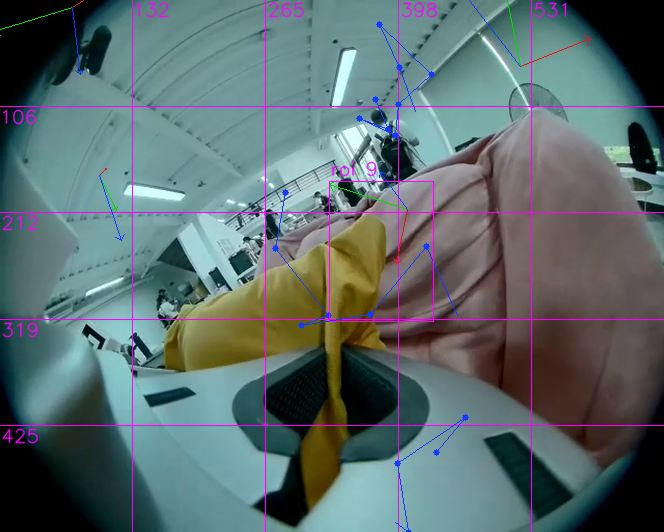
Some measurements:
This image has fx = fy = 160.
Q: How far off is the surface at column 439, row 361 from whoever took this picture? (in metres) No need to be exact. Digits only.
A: 0.17
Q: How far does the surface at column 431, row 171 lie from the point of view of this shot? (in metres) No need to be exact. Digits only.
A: 0.18
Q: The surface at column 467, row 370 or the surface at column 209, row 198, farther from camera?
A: surface at column 209, row 198
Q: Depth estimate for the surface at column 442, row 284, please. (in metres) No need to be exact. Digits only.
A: 0.17
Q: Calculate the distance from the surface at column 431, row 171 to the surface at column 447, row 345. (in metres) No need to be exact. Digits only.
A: 0.24
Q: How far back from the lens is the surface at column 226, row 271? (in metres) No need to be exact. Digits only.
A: 3.31
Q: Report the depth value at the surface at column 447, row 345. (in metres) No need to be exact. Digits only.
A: 0.17
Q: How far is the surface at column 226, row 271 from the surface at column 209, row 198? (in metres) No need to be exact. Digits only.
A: 1.75
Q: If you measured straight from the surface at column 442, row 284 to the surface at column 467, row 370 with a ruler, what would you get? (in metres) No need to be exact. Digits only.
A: 0.12
